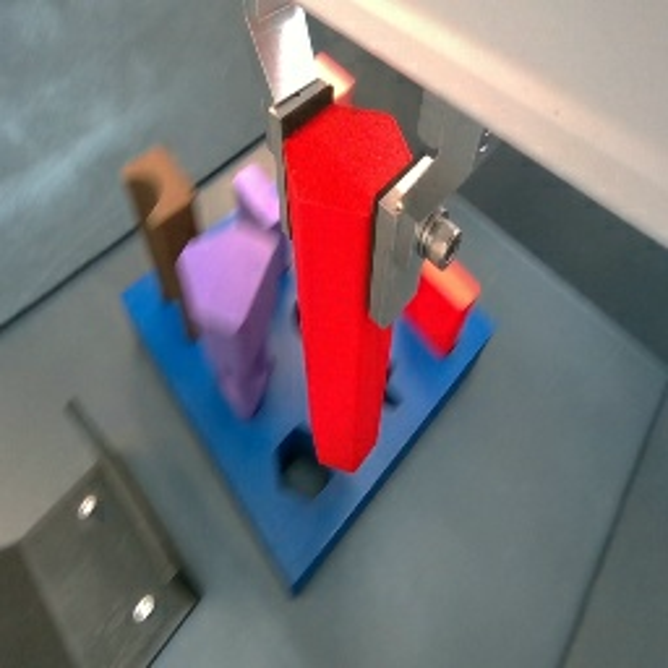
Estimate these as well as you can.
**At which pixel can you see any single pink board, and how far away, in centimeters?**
The camera can't see the single pink board from here.

**Estimate how far from the lens the spot at pixel x=416, y=559 is. Answer in a sentence.**
The camera is 31.6 centimetres from the spot at pixel x=416, y=559.

**Work out how far the spot at pixel x=160, y=525 is from the camera's viewpoint. Answer in a sentence.**
The camera is 31.5 centimetres from the spot at pixel x=160, y=525.

**Let me know the depth of the rod at x=340, y=288. Tell me briefly.**
13.4 centimetres.

**Give a pixel on the blue board, and its distance along the optical axis in centimeters.**
x=395, y=465, 32.8 centimetres

